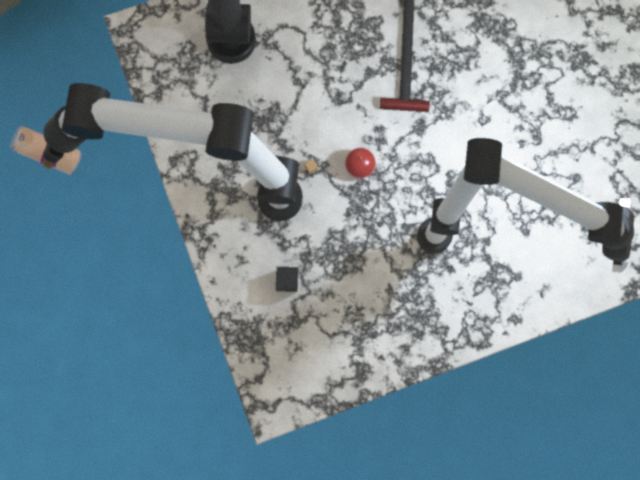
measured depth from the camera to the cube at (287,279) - 7 feet
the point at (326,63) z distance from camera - 8 feet
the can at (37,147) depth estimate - 7 feet
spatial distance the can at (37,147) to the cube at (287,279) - 2 feet
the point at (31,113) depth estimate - 10 feet
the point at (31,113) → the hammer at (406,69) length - 4 feet
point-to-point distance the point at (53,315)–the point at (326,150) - 3 feet
